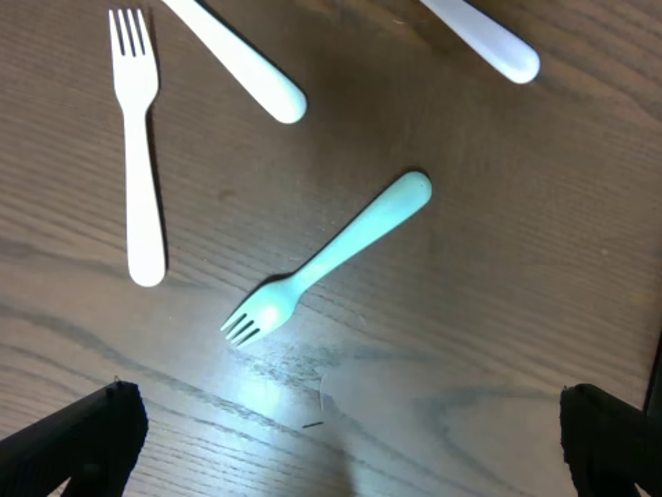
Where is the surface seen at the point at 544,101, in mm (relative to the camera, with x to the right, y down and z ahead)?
(132, -91, 272)

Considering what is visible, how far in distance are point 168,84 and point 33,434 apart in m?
0.245

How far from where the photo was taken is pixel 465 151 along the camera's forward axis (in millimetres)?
276

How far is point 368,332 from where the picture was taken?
0.944 feet

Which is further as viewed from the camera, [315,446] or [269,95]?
[315,446]

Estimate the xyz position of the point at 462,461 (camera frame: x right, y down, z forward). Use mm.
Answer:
(89, 143, 296)

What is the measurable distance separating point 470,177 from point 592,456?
0.217 meters

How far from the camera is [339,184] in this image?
27.9 cm

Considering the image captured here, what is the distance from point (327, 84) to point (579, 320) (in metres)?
0.221

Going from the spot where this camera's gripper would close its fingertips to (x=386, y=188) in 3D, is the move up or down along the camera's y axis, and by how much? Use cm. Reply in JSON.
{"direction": "up", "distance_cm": 7.1}

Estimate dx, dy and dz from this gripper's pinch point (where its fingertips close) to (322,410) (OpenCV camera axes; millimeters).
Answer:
(-8, 72, 198)

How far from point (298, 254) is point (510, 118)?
15.7 cm

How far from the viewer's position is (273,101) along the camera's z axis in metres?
0.271

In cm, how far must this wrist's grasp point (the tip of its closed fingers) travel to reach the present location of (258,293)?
18.7

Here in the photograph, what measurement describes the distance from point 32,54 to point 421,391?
1.046 feet

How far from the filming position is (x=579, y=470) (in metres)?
0.085

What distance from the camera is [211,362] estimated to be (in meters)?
0.291

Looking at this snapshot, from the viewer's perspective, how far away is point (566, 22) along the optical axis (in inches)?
10.54

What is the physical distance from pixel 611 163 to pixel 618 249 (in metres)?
0.055

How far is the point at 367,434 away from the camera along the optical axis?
29.5 centimetres

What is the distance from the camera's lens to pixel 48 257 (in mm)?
285

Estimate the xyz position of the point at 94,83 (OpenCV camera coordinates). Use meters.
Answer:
(-0.143, -0.100, 0.275)

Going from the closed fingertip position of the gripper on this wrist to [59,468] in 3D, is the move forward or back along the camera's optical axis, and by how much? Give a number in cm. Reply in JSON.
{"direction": "back", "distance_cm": 2.1}
